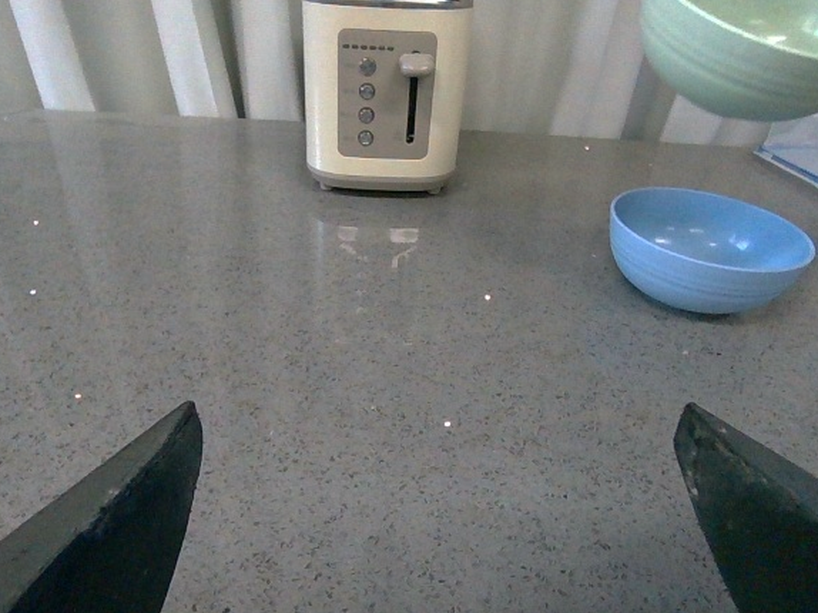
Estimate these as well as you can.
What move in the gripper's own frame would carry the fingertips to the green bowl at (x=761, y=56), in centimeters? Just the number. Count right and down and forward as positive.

+17.9, -3.6, +22.2

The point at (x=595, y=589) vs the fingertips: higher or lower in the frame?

lower

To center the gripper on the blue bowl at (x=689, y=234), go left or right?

right

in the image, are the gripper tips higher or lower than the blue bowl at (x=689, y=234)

lower

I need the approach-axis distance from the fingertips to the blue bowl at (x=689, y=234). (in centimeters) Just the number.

34.6

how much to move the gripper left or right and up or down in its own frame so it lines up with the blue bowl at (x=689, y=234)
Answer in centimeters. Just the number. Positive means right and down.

+24.2, +11.1

